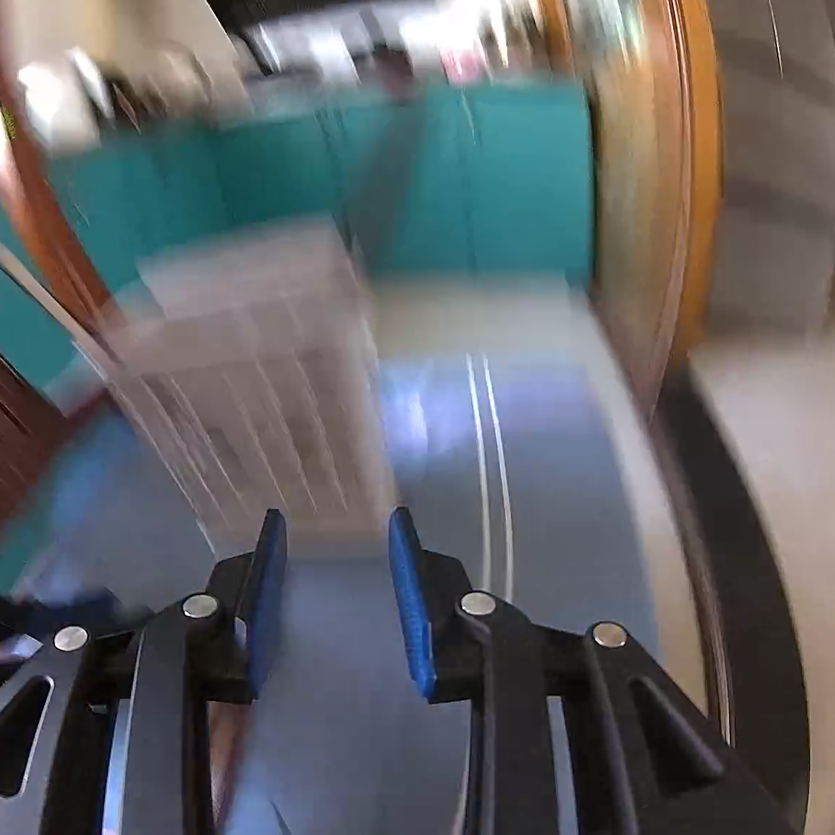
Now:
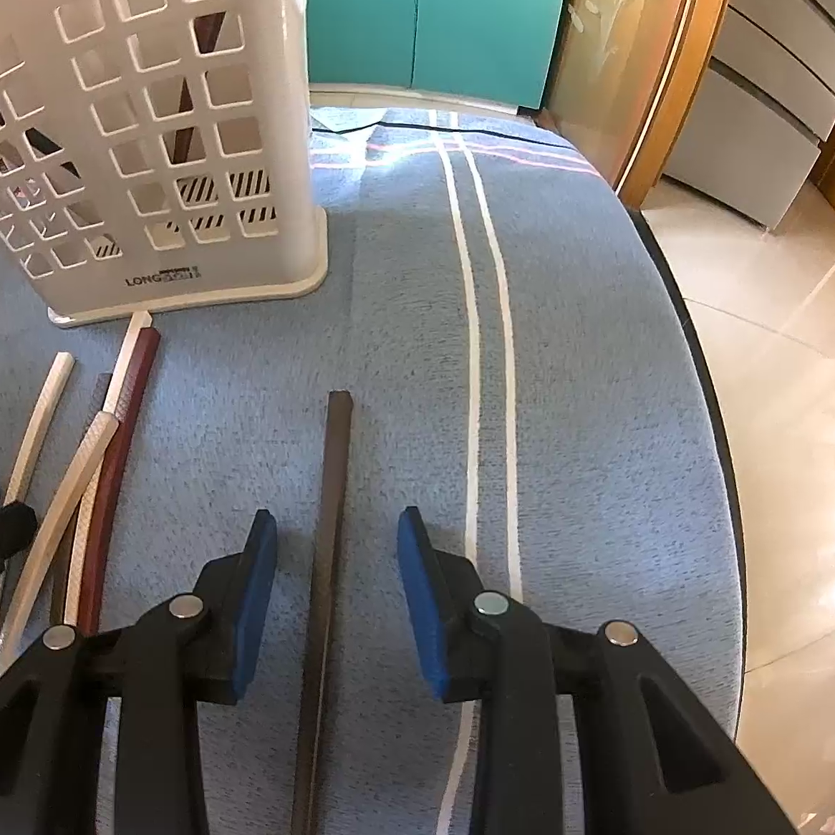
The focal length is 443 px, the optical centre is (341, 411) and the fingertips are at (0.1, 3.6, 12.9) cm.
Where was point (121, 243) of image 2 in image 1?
[262, 498]
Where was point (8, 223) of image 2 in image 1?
[179, 467]
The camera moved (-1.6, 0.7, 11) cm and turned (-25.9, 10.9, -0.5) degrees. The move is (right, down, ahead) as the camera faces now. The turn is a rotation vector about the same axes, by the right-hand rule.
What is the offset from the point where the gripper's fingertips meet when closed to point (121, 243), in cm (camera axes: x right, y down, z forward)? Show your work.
Match in image 1: (262, 498)
Lens distortion: too large to triangulate
Estimated depth ~ 13.7 cm
Right of the camera ~ -7.9 cm
Down from the camera ~ -6.1 cm
Offset = (right, down, depth) - fingertips = (-7.9, -6.1, 13.7) - (0.1, 3.6, 12.9) = (-8.0, -9.7, 0.8) cm
Would the fingertips close on that exact spot? no
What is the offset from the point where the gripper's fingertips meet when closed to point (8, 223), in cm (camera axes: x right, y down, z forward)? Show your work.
Match in image 1: (179, 467)
Lens distortion: too large to triangulate
Estimated depth ~ 11.7 cm
Right of the camera ~ -12.2 cm
Down from the camera ~ -6.9 cm
Offset = (right, down, depth) - fingertips = (-12.2, -6.9, 11.7) - (0.1, 3.6, 12.9) = (-12.3, -10.5, -1.2) cm
Would the fingertips close on that exact spot? no
